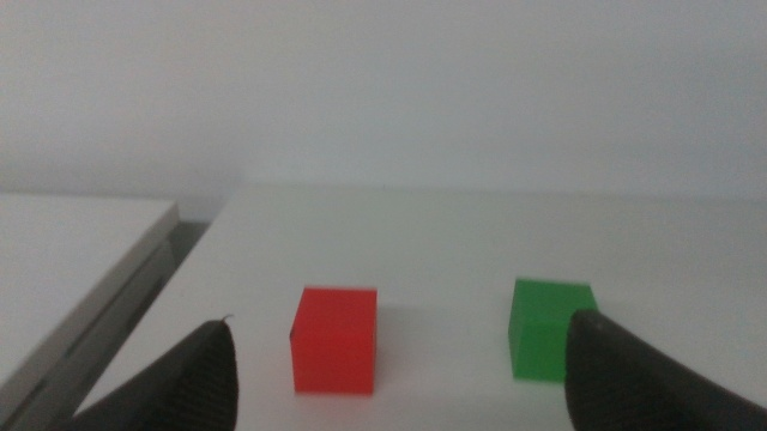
how much further forward from the fingertips to the green cube seen at x=550, y=329
A: 10 cm B: 21 cm
Answer: B: 21 cm
The green cube seen at x=550, y=329 left of the gripper?
A: No B: Yes
Answer: A: No
how far in front of the tool tip is the red cube seen at x=333, y=341, along the approach
A: 9 cm B: 19 cm
Answer: B: 19 cm
What's the sideways correction so the jaws line up with the red cube seen at x=333, y=341?
A: left 4 cm B: right 4 cm
Answer: A: left 4 cm
